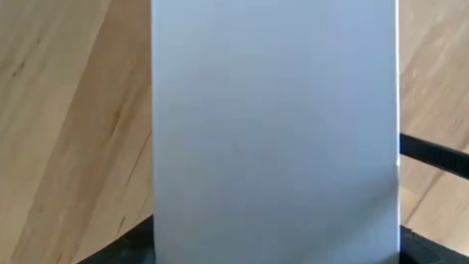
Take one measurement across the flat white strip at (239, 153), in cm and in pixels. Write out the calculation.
Real span ≈ 5.4 cm
Edge pixels: (153, 153), (398, 153)
Span in the image = 398 − 153 = 245 px
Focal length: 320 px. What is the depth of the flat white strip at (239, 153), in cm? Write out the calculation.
Depth = focal length × real span ÷ span in the image = 320 × 5.4 ÷ 245 = 7.1 cm
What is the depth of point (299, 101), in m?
0.072
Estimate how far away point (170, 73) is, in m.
0.073
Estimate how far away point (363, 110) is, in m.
0.071
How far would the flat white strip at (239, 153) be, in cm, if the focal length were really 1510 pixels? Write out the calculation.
Depth = focal length × real span ÷ span in the image = 1510 × 5.4 ÷ 245 = 33.3 cm
